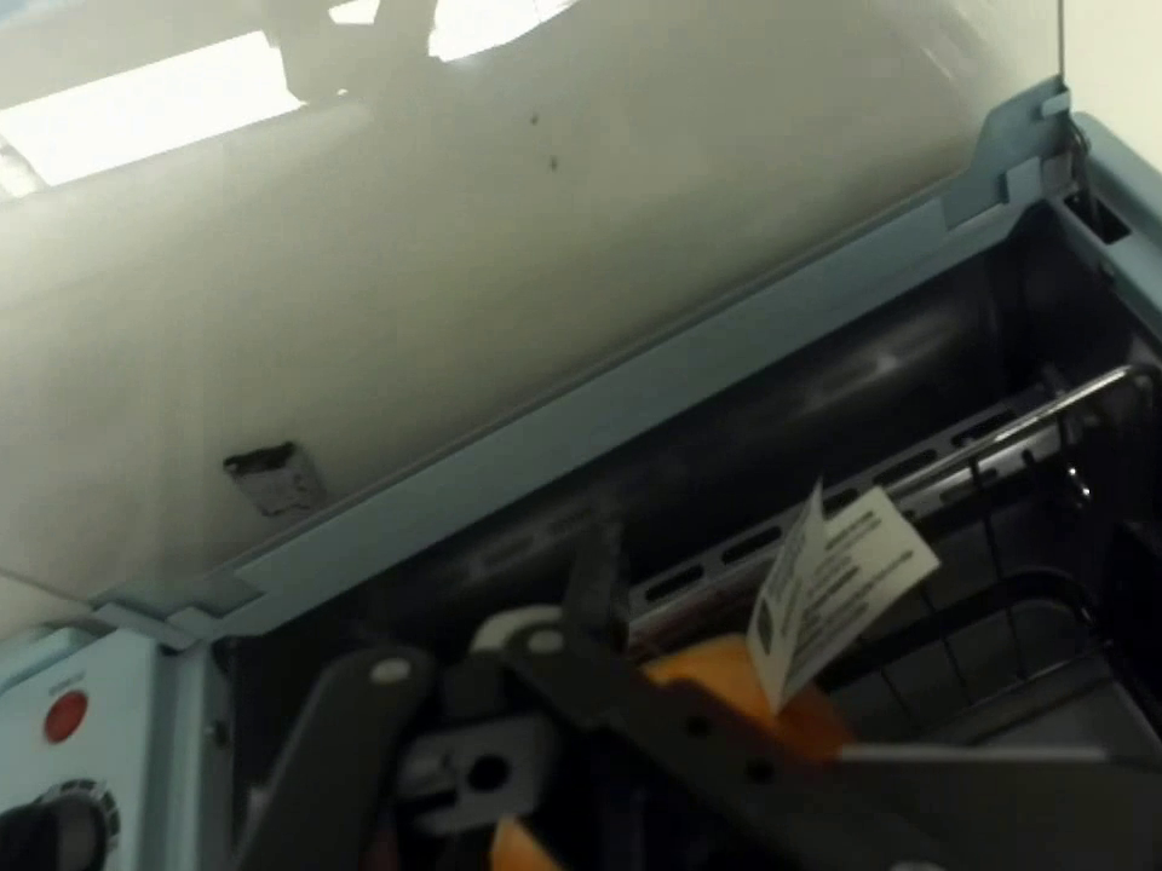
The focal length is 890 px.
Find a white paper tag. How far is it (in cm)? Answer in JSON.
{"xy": [839, 593], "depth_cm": 16.8}
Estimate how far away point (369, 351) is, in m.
0.226
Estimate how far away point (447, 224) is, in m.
0.206
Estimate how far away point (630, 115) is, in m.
0.200
